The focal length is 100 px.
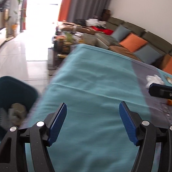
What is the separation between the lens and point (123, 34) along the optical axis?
182.9cm

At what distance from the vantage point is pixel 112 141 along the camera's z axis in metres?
0.14

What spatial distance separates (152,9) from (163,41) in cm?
88.8

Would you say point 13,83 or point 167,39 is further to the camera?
point 167,39

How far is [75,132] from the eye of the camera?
0.14 metres

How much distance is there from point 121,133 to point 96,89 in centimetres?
11.0

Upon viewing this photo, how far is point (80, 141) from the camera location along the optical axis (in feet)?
0.43

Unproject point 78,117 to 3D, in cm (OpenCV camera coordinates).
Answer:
(-1.3, 5.2, 16.2)

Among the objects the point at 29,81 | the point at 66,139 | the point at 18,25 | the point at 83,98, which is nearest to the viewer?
the point at 66,139

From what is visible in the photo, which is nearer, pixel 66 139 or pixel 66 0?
pixel 66 139

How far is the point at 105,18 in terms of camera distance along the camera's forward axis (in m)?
2.73

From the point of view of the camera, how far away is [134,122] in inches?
2.91

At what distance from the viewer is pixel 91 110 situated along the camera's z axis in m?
0.18

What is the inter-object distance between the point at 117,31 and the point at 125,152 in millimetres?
2369

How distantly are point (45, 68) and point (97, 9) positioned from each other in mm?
2947

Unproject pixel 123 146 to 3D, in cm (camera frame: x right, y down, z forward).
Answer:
(5.9, 10.0, 13.5)

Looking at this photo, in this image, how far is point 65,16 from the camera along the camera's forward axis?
273.6 cm
